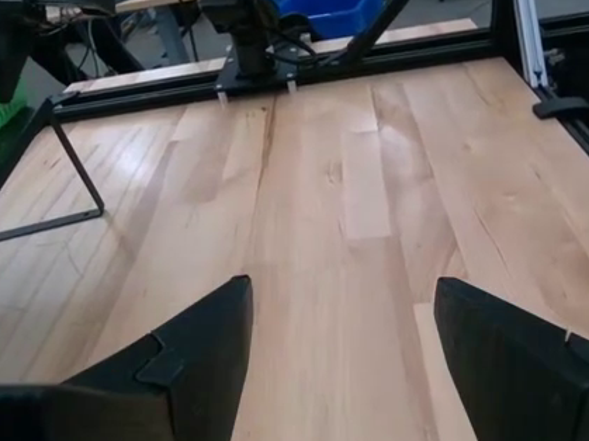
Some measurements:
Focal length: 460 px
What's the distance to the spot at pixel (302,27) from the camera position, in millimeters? 815 millimeters
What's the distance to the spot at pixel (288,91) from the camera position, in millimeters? 680 millimeters
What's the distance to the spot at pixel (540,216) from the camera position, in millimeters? 384 millimeters
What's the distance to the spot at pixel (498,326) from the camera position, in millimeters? 77 millimeters
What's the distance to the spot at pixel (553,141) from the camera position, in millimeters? 463 millimeters
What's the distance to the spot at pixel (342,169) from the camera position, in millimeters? 496 millimeters
